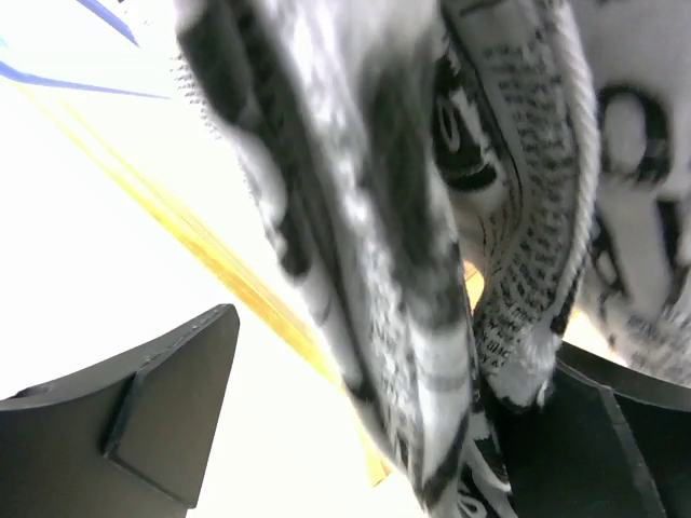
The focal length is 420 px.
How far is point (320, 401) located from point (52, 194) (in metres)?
0.394

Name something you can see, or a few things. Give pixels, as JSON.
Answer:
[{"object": "trousers", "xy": [432, 216]}]

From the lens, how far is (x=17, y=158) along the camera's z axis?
0.441 meters

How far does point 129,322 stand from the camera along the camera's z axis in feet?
1.664

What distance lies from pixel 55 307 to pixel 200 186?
213mm

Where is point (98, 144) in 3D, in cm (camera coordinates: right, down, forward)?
(-18.1, -8.3, 29.9)

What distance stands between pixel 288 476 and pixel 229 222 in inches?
12.45

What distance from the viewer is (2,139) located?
17.11 inches

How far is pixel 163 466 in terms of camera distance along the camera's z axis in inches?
3.73

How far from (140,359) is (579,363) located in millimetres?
95

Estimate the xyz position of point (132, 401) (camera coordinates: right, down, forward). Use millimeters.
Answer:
(-43, 28, 82)

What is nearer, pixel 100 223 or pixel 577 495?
pixel 577 495

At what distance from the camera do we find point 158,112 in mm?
486

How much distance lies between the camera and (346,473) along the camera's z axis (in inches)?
17.56

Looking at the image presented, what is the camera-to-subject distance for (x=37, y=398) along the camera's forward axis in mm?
67

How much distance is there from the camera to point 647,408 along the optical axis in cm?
6.0

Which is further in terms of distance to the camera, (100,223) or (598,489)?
(100,223)
